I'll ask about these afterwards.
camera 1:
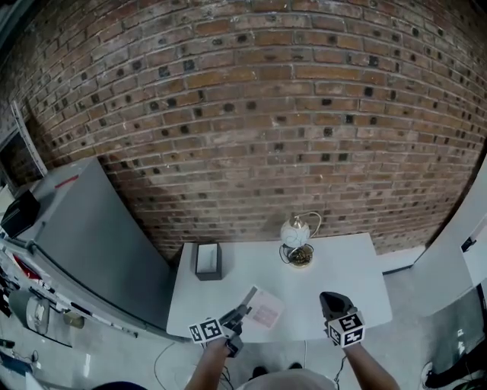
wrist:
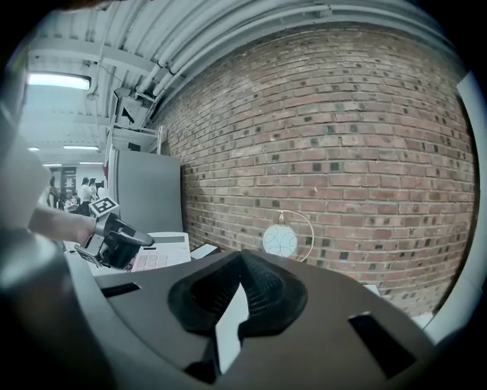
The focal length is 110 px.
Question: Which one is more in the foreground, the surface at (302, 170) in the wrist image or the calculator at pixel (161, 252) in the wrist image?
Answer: Going with the calculator at pixel (161, 252) in the wrist image.

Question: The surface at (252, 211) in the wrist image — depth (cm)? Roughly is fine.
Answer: It's 65 centimeters away.

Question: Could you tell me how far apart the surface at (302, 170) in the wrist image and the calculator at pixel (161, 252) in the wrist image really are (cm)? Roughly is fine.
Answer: Roughly 59 centimeters.

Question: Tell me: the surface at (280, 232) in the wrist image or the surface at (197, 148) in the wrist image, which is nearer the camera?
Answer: Looks like the surface at (280, 232) in the wrist image.

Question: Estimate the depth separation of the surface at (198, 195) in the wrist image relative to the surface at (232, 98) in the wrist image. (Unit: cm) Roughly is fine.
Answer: Around 23 centimeters, I think.

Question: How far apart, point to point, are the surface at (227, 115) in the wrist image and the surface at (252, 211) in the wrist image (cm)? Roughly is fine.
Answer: Approximately 67 centimeters.

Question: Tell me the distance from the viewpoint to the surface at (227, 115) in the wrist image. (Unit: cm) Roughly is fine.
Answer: The surface at (227, 115) in the wrist image sits about 71 centimeters away.

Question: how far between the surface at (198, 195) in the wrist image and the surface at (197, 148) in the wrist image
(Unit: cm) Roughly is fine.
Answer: My estimate is 39 centimeters.

